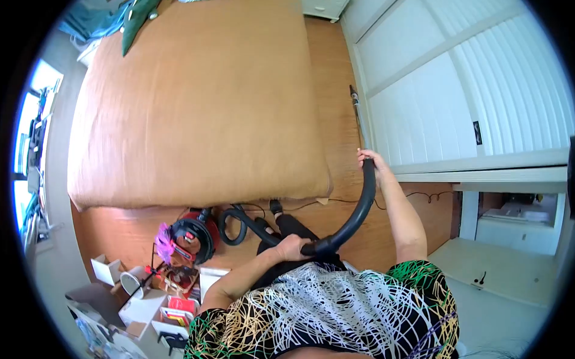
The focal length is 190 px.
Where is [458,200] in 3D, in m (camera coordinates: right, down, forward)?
(2.517, 0.321, 1.841)

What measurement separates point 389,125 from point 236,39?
1.256 m

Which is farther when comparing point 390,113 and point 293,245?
point 390,113

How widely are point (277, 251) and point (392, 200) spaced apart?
0.365 metres

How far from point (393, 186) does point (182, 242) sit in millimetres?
974

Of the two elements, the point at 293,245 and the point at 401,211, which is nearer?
the point at 401,211

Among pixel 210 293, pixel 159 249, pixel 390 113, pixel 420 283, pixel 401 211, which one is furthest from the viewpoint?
pixel 390 113

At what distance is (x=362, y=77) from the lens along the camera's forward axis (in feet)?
4.718

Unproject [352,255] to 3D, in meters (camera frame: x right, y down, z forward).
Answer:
(0.731, 0.876, 1.889)

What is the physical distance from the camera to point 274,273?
1.685ft

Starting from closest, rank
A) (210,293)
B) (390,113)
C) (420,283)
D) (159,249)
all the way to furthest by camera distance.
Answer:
1. (420,283)
2. (210,293)
3. (159,249)
4. (390,113)

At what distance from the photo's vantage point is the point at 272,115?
33.38 inches

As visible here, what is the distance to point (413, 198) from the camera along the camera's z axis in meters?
1.833

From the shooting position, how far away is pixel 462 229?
6.485 ft

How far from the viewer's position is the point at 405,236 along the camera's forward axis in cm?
37.1

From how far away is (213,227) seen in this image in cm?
110.5

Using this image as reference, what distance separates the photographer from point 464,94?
1.758 ft

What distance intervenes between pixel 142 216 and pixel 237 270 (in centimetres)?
135.6

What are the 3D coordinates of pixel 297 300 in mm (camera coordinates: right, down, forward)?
(13, 199, 257)

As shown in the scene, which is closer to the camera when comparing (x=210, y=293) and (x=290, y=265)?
(x=210, y=293)

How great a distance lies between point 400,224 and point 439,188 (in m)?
2.083

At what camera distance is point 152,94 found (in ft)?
2.434

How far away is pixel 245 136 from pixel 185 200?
1.408 feet
